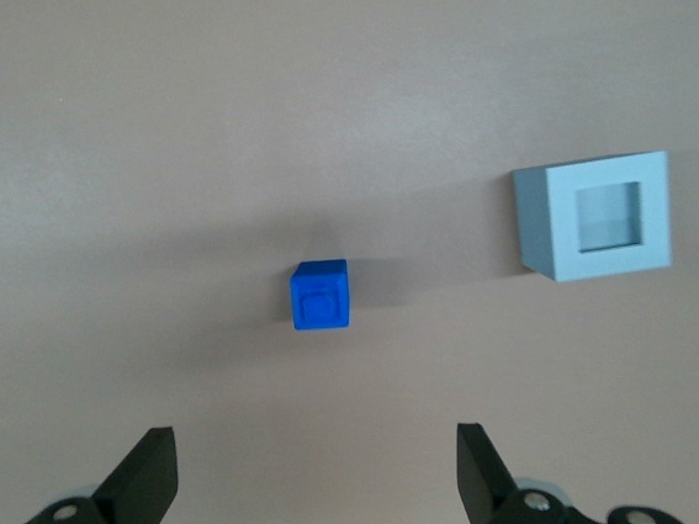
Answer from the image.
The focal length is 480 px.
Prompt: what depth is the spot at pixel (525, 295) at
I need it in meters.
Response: About 0.46 m.

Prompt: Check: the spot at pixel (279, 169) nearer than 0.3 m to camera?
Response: No.

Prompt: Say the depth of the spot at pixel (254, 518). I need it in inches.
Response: Depth: 20 in.

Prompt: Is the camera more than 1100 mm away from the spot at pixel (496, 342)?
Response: No.

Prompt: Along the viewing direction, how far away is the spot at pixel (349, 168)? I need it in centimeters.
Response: About 44 cm.

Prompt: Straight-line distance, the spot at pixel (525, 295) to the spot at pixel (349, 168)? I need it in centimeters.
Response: Straight line: 21 cm.

